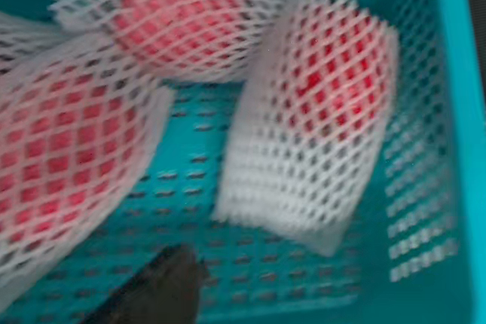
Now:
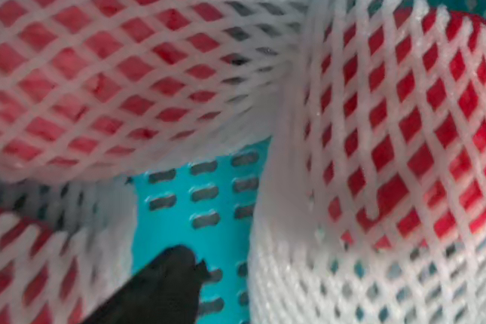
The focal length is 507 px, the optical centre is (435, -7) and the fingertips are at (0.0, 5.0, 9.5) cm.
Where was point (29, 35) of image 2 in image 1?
out of view
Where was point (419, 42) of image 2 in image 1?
[338, 14]
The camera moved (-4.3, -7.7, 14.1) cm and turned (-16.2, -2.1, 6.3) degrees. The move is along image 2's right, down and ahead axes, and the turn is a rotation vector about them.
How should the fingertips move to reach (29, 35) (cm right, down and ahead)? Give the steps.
In image 1: out of view, so can't triangulate
Depth by eye ~ 13.8 cm
Right of the camera = (x - centre x) * depth / focal length = (29 - 435) * 13.8 / 507 = -11.1 cm
Down from the camera = (y - centre y) * depth / focal length = (35 - (-7)) * 13.8 / 507 = 1.1 cm
Offset = (right, down, depth) - fingertips = (-11.1, 1.1, 13.8) - (0.0, 5.0, 9.5) = (-11.1, -3.9, 4.3) cm
Between the fingers? no
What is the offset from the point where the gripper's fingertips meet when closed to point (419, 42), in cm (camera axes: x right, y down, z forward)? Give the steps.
In image 1: (338, 14)
Lens distortion: small
With the camera's turn undone = (338, 14) rotated by (16.2, 2.1, -6.3) degrees = (350, -121)
Shift in y = -121 - 42 = -163 px
Pixels from centre = -121 - (-7) = -114 px
Depth = (focal length * move down - pixels from centre * move ahead) / shift = (507 * (-7.7) - (-114) * 14.1) / (-163) = (-3903.9 - (-1607.4)) / (-163) = -2296.5 / (-163) = 14.1 cm
Right of the camera = (x - centre x) * depth / focal length = (419 - 435) * 14.1 / 507 = -0.4 cm
Down from the camera = (y - centre y) * depth / focal length = (42 - (-7)) * 14.1 / 507 = 1.4 cm
Offset = (right, down, depth) - fingertips = (-0.4, 1.4, 14.1) - (0.0, 5.0, 9.5) = (-0.4, -3.6, 4.6) cm
Between the fingers? no
